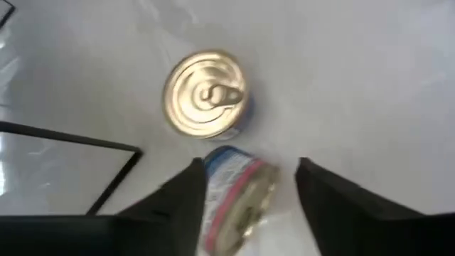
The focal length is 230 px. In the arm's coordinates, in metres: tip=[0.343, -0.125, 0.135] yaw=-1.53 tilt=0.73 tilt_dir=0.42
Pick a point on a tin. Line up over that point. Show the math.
Tin: at (207, 99)
Spot straight below the gripper: (281, 188)
Offset right in the picture ≈ -0.052 m
Offset up in the picture ≈ 0.074 m
Picture right, in the arm's axes = (cos(yaw), sin(yaw)) = (cos(-1.53), sin(-1.53)) = (0.041, -0.999)
Picture up, in the arm's axes = (-sin(yaw), cos(yaw)) = (0.999, 0.041)
Move = offset right × picture right + offset up × picture up = -0.052 × (0.041, -0.999) + 0.074 × (0.999, 0.041) = (0.072, 0.055) m
New position = tip + move = (0.343, -0.125) + (0.072, 0.055) = (0.415, -0.070) m
Length of the move = √(0.072² + 0.055²) = 0.091 m
Already lined up (within 0.02 m)? 0.091 ≥ 0.02, so no
